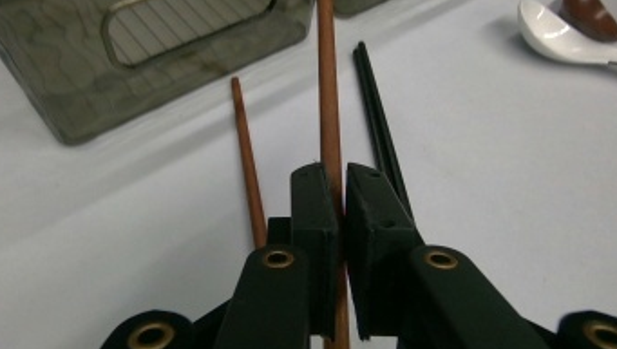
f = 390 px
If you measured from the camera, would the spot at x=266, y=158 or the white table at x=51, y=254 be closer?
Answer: The white table at x=51, y=254 is closest.
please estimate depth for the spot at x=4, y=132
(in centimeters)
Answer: About 17.9 centimeters.
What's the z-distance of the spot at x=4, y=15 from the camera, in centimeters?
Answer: It's roughly 11.9 centimeters from the lens.
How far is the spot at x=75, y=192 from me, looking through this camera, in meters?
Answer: Its depth is about 0.169 meters.
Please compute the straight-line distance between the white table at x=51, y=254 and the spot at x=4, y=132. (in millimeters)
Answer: My estimate is 69 millimeters.
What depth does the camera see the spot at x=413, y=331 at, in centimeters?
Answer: It's about 7.3 centimeters away.
